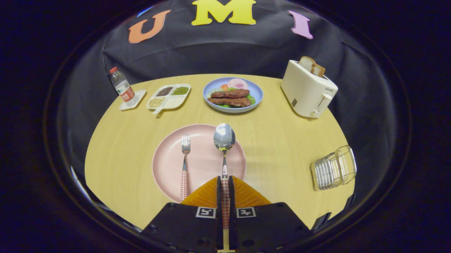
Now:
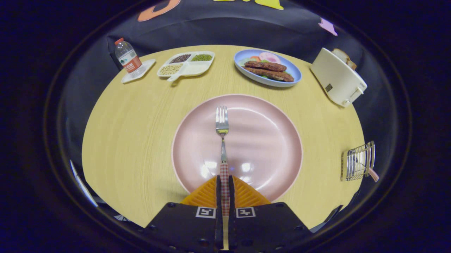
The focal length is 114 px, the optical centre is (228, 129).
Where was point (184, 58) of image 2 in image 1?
[167, 91]
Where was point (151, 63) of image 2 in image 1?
[142, 93]
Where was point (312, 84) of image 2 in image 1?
[279, 101]
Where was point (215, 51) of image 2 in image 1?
[192, 83]
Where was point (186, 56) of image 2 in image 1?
[169, 89]
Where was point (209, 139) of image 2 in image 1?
[178, 157]
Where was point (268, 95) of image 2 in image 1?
[228, 121]
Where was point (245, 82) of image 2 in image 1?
[210, 112]
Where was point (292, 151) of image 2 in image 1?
[241, 165]
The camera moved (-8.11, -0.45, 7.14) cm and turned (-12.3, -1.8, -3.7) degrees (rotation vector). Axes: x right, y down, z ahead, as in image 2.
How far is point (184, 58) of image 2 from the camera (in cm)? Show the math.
In image 1: (167, 91)
Lens distortion: too large to triangulate
Depth ≈ 27.4 cm
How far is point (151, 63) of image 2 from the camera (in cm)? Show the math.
In image 1: (142, 93)
Lens distortion: too large to triangulate
Depth ≈ 27.5 cm
